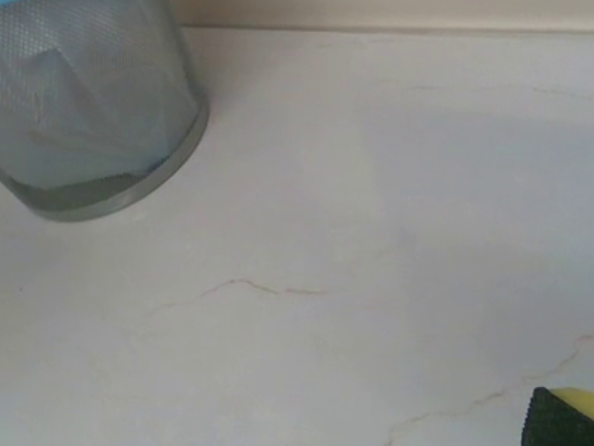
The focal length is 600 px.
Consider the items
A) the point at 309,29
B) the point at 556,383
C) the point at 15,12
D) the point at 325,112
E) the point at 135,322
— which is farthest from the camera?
the point at 309,29

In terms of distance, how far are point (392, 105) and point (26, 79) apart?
28.9cm

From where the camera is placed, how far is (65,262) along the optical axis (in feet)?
1.61

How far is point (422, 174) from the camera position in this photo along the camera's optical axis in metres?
0.45

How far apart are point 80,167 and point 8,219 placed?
0.13 meters

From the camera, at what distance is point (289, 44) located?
60.9 centimetres

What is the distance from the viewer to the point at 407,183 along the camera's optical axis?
44.2cm

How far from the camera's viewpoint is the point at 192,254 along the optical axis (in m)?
0.46

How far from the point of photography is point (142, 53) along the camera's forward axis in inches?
17.81

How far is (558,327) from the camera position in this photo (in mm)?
346

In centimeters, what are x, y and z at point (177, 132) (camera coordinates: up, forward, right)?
(8.0, 51.6, -10.6)

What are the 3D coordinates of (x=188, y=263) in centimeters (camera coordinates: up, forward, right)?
(-3.1, 45.2, -8.4)

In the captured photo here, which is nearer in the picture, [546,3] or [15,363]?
[15,363]

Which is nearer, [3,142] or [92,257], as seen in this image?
[3,142]

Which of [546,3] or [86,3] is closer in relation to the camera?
[86,3]

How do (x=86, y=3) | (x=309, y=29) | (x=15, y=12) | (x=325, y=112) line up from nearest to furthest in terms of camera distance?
(x=15, y=12) < (x=86, y=3) < (x=325, y=112) < (x=309, y=29)

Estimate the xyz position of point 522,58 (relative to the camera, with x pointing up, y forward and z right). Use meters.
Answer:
(0.133, 0.495, 0.180)

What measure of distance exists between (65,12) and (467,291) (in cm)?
31.5

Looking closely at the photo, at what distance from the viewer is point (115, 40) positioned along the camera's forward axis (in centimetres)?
42.3

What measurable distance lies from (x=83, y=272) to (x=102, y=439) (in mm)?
151

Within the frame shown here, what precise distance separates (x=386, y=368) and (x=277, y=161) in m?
0.21

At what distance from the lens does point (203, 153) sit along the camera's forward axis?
1.753 ft

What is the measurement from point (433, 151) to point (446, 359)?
0.17m
